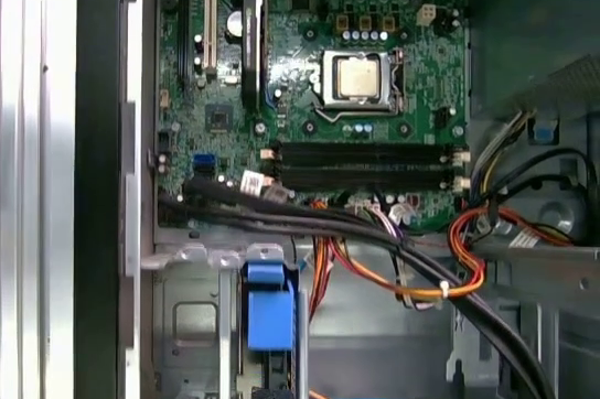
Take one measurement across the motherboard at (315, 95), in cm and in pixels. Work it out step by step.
Actual size ≈ 24.5 cm
Edges: (157, 92), (467, 99)
Apparent size = √((467 − 157)² + (99 − 92)²) = 310 px
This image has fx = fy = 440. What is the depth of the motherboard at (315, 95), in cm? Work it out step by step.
Distance from the camera = focal length × actual size / apparent size = 440 × 24.5 / 310 = 34.8 cm
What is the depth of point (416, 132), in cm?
34.4
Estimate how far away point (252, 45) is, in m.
0.272
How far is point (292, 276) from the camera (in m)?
0.213
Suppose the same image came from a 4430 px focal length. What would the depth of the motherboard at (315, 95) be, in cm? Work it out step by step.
Distance from the camera = focal length × actual size / apparent size = 4430 × 24.5 / 310 = 350.1 cm
